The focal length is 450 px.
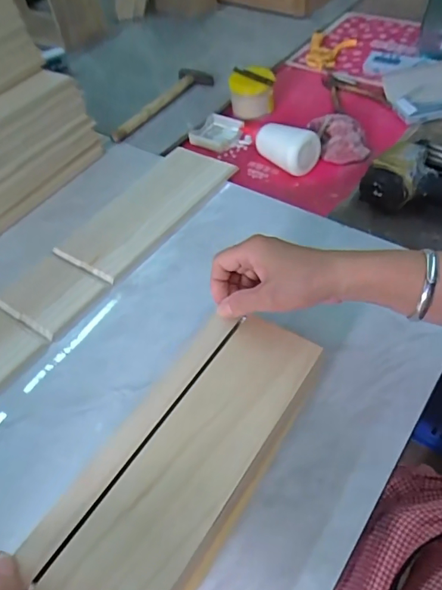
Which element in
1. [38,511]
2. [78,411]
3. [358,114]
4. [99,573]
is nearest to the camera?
[99,573]

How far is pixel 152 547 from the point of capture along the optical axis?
1.043 ft

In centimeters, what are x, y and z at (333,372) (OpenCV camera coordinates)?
(11.5, 8.0, 46.2)

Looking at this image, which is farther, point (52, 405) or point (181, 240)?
point (181, 240)

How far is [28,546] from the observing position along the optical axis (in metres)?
0.325

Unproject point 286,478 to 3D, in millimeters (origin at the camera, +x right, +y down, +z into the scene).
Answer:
(57, 161, 395)

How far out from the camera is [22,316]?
0.538 meters

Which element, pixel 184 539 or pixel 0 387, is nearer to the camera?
pixel 184 539

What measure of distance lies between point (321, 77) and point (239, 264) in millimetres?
661

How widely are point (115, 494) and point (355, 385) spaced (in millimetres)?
248

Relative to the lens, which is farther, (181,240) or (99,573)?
(181,240)

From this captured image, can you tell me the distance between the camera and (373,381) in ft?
1.481

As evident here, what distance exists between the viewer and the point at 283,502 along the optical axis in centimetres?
38.4

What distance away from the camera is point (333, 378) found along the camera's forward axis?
457 mm

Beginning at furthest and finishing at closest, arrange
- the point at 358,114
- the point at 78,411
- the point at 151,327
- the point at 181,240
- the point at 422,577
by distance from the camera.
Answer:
the point at 358,114, the point at 181,240, the point at 151,327, the point at 78,411, the point at 422,577

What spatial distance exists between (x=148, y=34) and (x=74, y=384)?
0.959 m

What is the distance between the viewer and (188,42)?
1069 millimetres

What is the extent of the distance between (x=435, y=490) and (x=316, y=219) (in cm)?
34.4

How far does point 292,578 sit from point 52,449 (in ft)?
0.801

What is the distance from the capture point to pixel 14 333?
0.525 m

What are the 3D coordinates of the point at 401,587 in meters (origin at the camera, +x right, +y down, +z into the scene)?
(0.138, 0.224, 0.346)

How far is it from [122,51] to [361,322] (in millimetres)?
980

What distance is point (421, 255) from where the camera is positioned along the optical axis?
0.370 m
